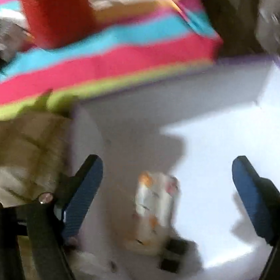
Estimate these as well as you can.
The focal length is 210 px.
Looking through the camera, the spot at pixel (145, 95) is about 28.1 centimetres away.
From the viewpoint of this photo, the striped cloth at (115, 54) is 30.5 centimetres away.
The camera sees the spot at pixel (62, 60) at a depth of 32.2 centimetres.
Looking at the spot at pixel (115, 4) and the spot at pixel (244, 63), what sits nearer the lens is the spot at pixel (244, 63).
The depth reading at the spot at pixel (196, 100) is 30.9 centimetres.
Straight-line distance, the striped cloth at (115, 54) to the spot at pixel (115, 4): 20.2 centimetres.
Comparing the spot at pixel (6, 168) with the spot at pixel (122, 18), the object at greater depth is the spot at pixel (122, 18).
